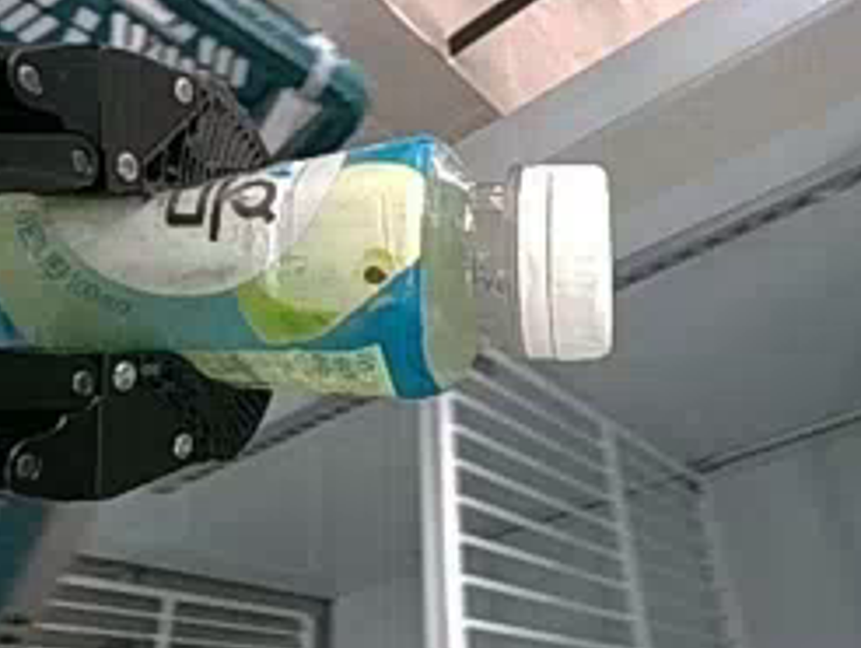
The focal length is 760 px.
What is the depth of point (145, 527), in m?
0.59
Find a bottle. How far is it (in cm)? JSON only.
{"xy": [327, 274], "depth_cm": 14.3}
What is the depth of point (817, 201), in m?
0.34
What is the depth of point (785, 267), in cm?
38.1
